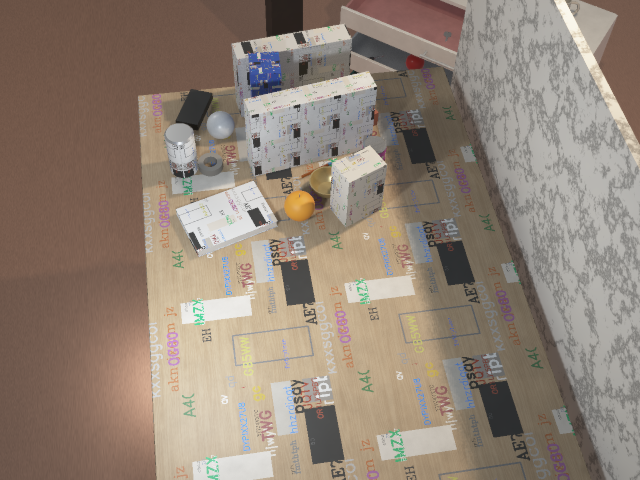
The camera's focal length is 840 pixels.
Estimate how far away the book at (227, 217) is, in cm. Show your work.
Actual span ≈ 19.3 cm
Endpoints: (186, 233), (266, 202)
Apparent span = sqrt((266 - 186)^2 + (233 - 202)^2) = 86 px
Depth = focal length * actual span / apparent span = 840 * 19.3 / 86 = 188.5 cm
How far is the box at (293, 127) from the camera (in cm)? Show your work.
Actual span ≈ 30.1 cm
Endpoints: (246, 138), (374, 109)
Apparent span = sqrt((374 - 246)^2 + (138 - 109)^2) = 131 px
Depth = focal length * actual span / apparent span = 840 * 30.1 / 131 = 193.0 cm
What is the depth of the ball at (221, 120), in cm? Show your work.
Actual span ≈ 6.4 cm
Endpoints: (221, 111), (221, 138)
Apparent span = 138 - 111 = 27 px
Depth = focal length * actual span / apparent span = 840 * 6.4 / 27 = 199.1 cm
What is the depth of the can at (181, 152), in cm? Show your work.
Actual span ≈ 13.0 cm
Endpoints: (177, 123), (185, 177)
Apparent span = sqrt((185 - 177)^2 + (177 - 123)^2) = 55 px
Depth = focal length * actual span / apparent span = 840 * 13.0 / 55 = 198.5 cm
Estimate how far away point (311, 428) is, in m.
1.595
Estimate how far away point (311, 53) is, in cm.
197.3
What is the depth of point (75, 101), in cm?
338.9
